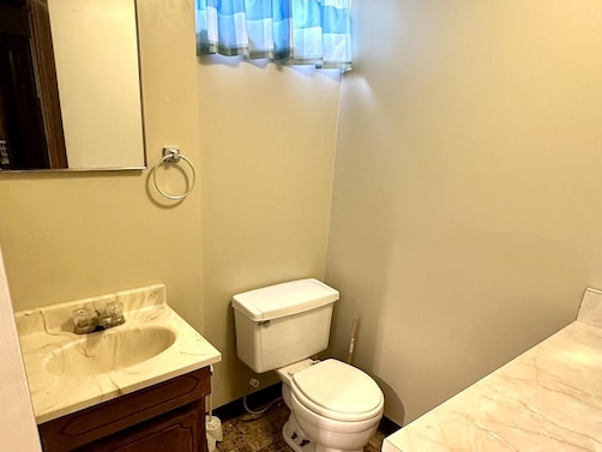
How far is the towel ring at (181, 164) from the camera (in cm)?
152.7
